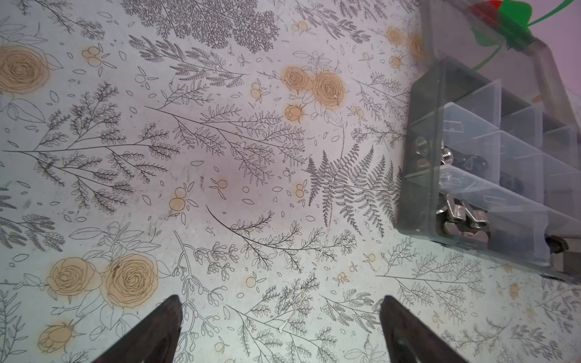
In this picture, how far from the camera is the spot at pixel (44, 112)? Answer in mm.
Around 166 mm.

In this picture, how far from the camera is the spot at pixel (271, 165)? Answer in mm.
Around 212 mm.

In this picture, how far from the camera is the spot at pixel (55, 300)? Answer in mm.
Around 152 mm.

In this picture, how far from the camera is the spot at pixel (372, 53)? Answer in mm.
Around 270 mm.

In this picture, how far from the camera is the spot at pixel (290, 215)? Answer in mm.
Around 210 mm.

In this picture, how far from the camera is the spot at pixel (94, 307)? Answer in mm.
Around 158 mm.

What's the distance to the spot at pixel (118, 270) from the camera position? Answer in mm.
Around 165 mm.

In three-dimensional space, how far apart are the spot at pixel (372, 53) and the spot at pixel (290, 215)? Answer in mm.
Around 232 mm.

